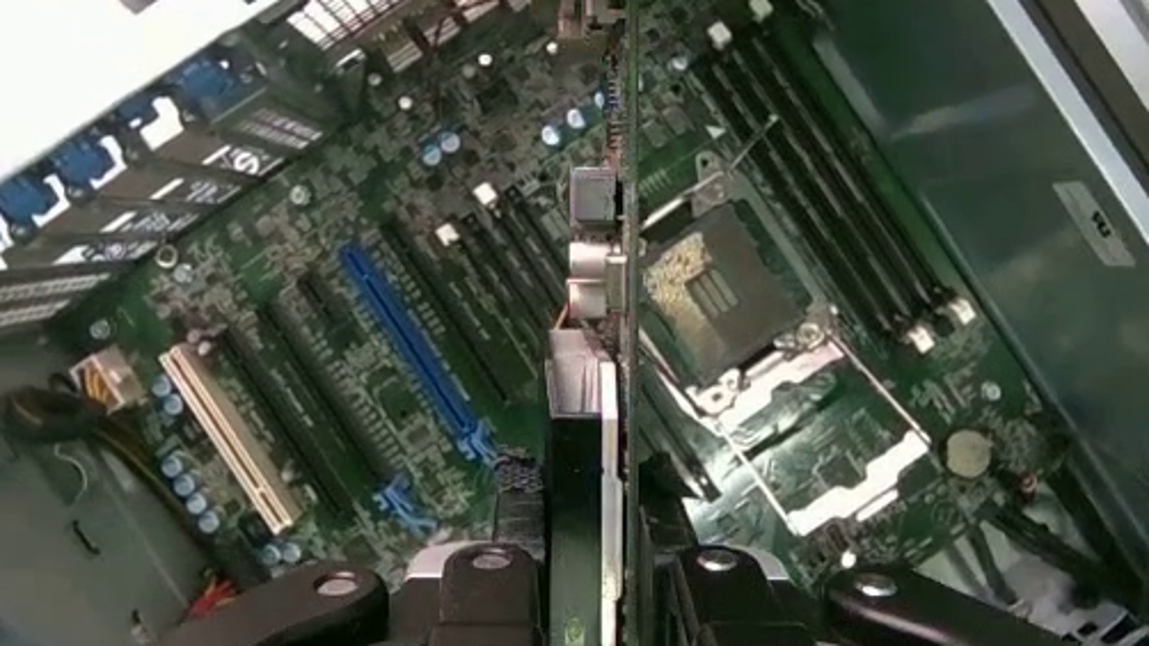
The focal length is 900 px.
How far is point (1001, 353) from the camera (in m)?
0.376
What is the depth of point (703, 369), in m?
0.373
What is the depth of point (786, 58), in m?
0.374
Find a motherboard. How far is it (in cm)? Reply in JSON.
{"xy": [335, 344], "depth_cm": 37.5}
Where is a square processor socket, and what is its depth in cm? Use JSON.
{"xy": [712, 287], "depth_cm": 37.6}
